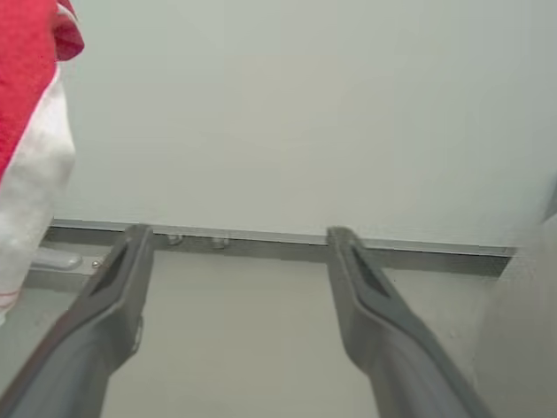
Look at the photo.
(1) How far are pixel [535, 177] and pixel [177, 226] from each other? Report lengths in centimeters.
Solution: 58.9 centimeters.
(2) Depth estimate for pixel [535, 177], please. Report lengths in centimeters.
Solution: 67.8 centimeters.
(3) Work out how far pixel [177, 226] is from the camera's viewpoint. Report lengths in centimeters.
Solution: 82.1 centimeters.
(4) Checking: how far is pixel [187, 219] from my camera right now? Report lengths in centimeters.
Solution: 80.9 centimeters.
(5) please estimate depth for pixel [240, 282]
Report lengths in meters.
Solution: 0.806 meters.
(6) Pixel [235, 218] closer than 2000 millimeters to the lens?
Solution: Yes.
